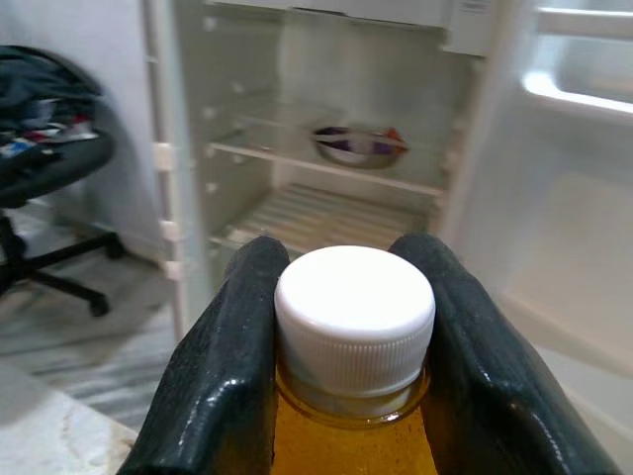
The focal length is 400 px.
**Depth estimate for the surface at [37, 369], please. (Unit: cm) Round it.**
Roughly 98 cm from the viewpoint.

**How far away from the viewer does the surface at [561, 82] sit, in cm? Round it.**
27 cm or so.

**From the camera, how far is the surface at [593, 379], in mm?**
That's 322 mm.

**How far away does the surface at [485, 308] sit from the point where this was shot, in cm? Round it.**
Its depth is about 7 cm.

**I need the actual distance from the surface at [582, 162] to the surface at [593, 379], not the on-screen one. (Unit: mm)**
Roughly 173 mm.

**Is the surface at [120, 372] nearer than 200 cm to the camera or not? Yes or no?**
Yes

